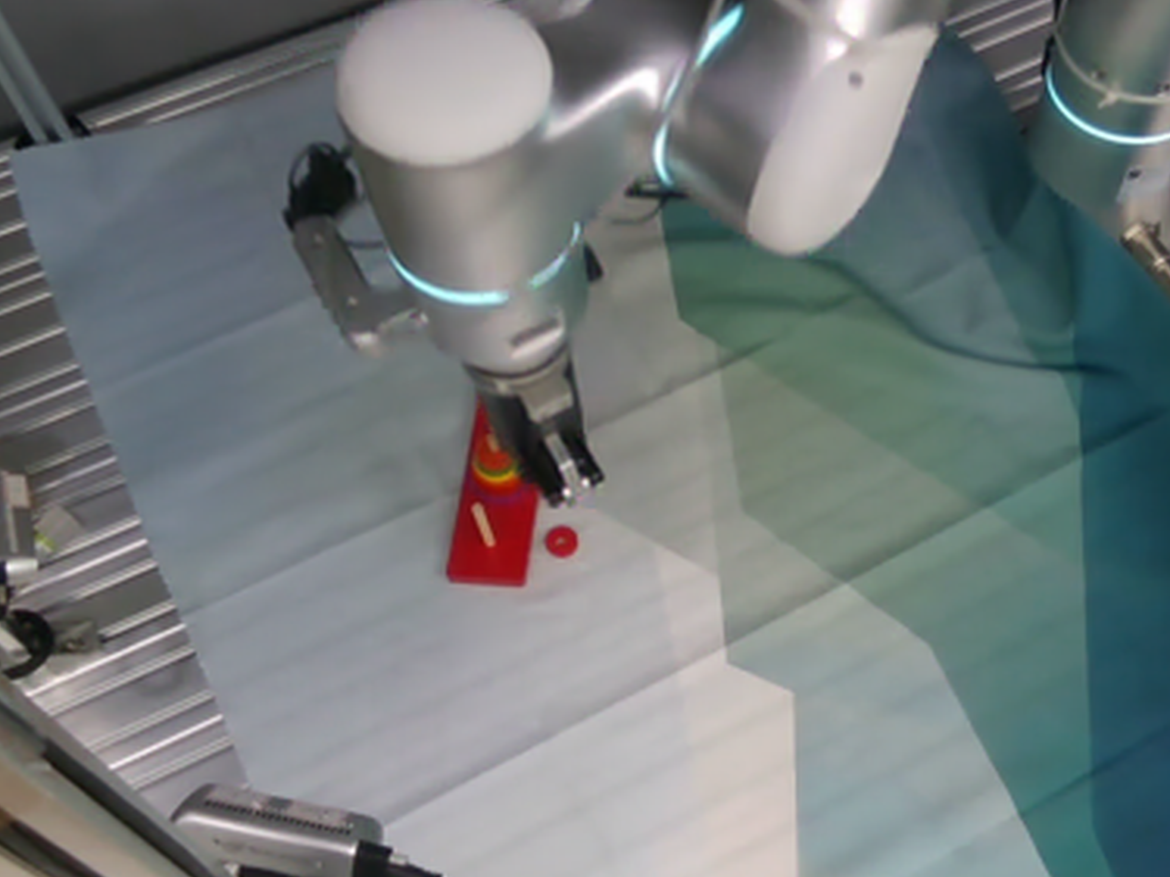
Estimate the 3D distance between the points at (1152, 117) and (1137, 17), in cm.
9.6
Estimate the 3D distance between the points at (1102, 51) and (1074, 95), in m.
0.054
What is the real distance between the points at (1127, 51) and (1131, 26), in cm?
2.1
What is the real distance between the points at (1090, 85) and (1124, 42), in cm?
5.3
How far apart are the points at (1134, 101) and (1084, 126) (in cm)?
4.9
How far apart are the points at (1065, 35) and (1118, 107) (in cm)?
6.6
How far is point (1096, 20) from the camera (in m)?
1.015
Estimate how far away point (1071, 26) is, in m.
1.044
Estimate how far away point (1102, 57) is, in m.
1.031
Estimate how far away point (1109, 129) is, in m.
1.082
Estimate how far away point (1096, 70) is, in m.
1.043
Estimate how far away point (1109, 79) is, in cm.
104.2
